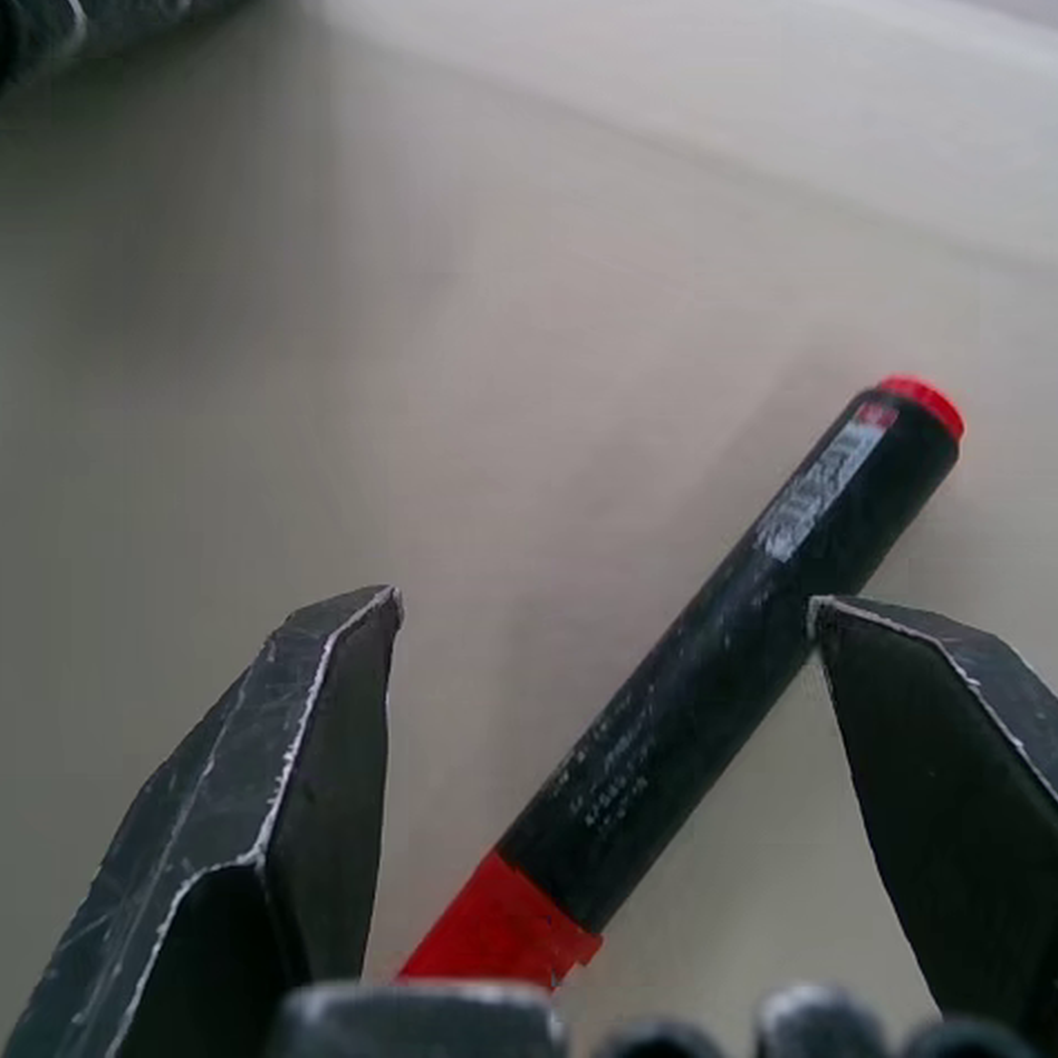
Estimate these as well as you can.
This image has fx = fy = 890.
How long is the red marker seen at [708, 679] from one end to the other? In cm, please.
10.3 cm
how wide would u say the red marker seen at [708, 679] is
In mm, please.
17 mm
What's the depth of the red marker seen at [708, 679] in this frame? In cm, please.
11.9 cm
